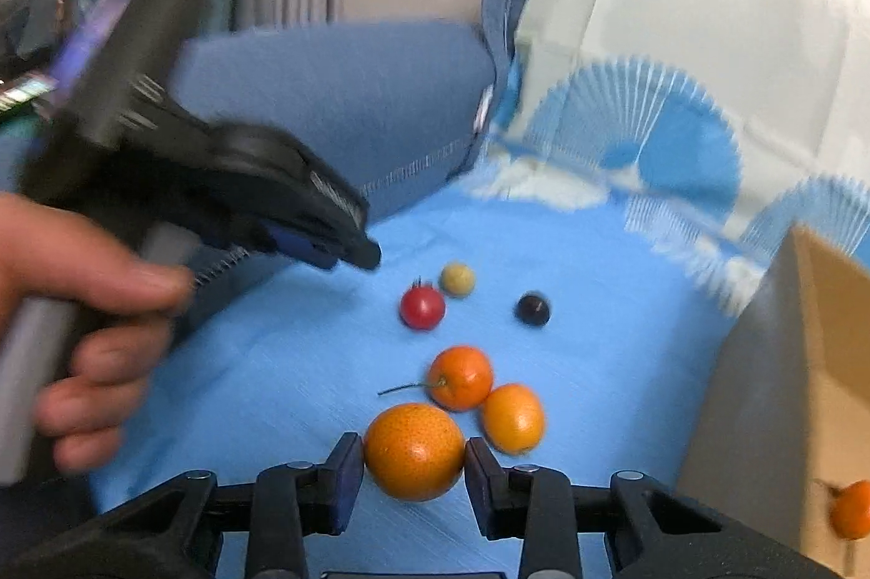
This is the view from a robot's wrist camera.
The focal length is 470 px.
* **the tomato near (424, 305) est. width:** 3.1 cm
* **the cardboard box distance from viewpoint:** 13.6 cm
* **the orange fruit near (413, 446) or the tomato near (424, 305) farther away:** The tomato
